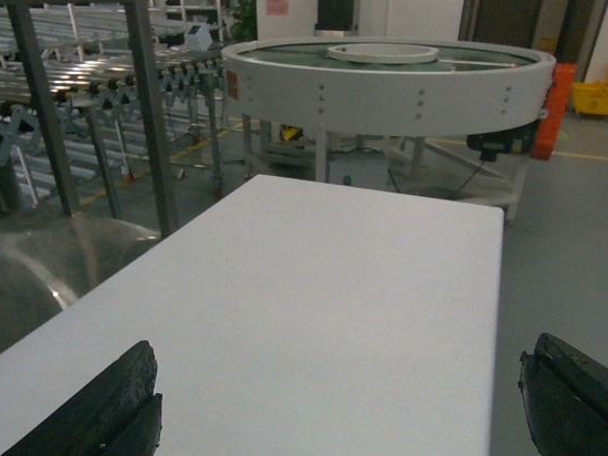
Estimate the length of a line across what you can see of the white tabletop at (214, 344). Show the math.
Physical size ≈ 52.8 cm
Edge pixels: (16, 344), (494, 344)
Size in pixels = 494 - 16 = 478 px
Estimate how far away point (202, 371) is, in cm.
46.0
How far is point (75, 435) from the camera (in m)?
0.073
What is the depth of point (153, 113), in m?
1.096
